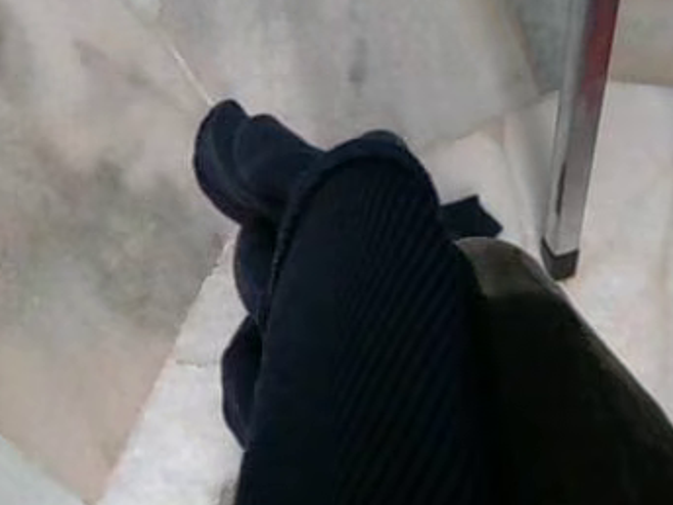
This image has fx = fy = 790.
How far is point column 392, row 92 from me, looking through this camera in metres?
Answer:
0.657 m.
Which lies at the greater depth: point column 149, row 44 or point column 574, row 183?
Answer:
Point column 149, row 44.
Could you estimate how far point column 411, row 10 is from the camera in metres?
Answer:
0.664 m.
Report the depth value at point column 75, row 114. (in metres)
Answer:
0.653 m.
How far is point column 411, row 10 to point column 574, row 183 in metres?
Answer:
0.214 m.
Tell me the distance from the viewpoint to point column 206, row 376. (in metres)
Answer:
0.634 m.
